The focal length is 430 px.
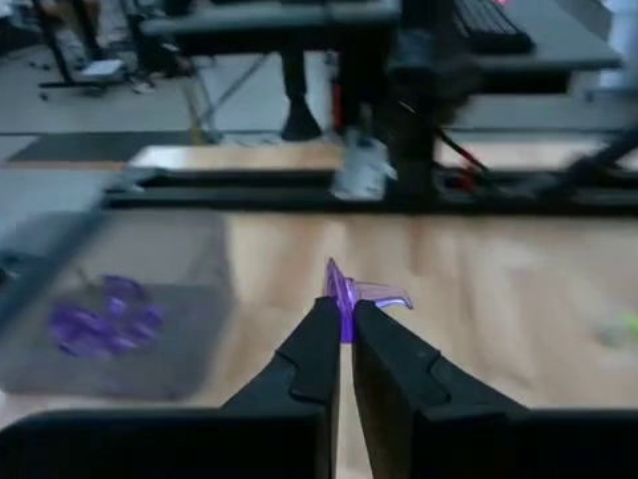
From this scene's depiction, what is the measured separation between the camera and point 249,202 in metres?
0.501

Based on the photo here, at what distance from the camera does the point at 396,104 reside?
1.323 ft

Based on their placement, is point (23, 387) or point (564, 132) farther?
point (564, 132)

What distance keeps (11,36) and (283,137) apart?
4408 mm

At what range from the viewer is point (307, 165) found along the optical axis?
57.5cm

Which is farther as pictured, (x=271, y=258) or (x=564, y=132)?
(x=564, y=132)

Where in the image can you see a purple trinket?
(346, 292)

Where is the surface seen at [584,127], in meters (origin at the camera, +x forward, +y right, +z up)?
(2.427, 1.476, 0.626)

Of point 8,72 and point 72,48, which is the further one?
point 8,72

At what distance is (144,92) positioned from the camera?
146.68 inches

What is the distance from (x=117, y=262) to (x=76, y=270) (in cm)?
4.0

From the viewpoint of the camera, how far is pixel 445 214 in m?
0.465

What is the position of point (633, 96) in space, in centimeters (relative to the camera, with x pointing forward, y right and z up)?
(273.1, 196.5, 89.4)

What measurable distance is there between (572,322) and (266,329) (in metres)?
0.242

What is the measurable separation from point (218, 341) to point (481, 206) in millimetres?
299

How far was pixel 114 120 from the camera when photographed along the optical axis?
3.224m

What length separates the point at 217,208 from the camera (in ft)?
1.683

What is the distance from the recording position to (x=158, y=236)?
1.366ft
